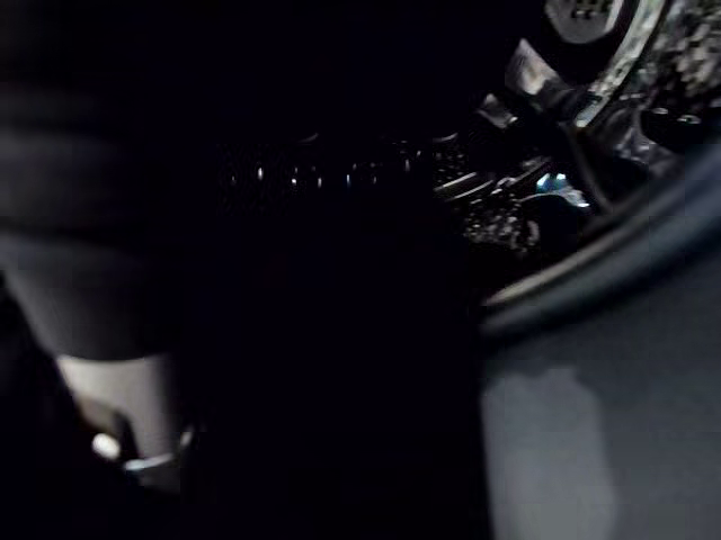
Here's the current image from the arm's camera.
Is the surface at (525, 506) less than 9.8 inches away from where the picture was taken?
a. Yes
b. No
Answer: a.
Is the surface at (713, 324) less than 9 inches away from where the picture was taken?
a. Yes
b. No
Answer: a.
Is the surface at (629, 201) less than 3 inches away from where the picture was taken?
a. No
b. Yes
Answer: a.
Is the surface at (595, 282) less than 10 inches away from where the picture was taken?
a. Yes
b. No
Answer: a.
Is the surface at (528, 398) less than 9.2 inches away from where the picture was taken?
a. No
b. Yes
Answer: b.
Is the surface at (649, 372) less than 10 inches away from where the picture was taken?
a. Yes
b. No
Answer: a.
